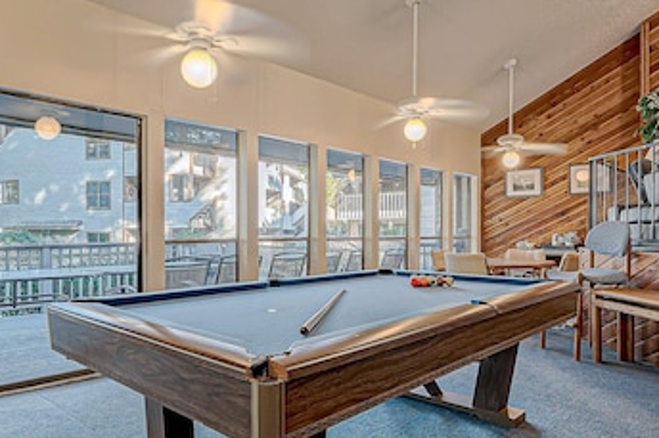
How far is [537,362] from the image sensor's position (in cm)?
457

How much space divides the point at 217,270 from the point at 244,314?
3041mm

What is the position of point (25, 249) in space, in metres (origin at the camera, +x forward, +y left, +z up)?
(4.71, 3.06, -0.31)

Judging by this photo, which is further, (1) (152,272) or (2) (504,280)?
(1) (152,272)

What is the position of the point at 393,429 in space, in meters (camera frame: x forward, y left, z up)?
(2.94, -0.35, -1.23)

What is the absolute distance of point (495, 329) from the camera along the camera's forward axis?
224cm

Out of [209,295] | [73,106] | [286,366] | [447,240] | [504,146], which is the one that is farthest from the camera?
[447,240]

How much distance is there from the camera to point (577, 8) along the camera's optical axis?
20.1ft

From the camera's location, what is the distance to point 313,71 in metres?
5.67

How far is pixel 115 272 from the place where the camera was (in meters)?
4.73

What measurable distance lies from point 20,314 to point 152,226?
2633 millimetres

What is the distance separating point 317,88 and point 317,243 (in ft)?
5.95

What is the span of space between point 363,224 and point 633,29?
4.57 meters

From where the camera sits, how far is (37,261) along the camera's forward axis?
4984 mm

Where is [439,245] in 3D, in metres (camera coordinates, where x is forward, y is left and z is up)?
(8.19, -1.70, -0.44)

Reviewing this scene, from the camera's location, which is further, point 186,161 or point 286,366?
point 186,161

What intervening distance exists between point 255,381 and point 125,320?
70cm

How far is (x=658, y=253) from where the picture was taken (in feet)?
15.1

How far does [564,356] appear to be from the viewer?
4.82 m

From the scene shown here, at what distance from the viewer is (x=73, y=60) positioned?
3.67 metres

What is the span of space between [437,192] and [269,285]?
5552 millimetres

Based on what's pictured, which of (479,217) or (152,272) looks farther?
(479,217)

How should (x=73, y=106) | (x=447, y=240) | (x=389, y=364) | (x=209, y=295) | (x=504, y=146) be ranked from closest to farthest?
(x=389, y=364)
(x=209, y=295)
(x=73, y=106)
(x=504, y=146)
(x=447, y=240)
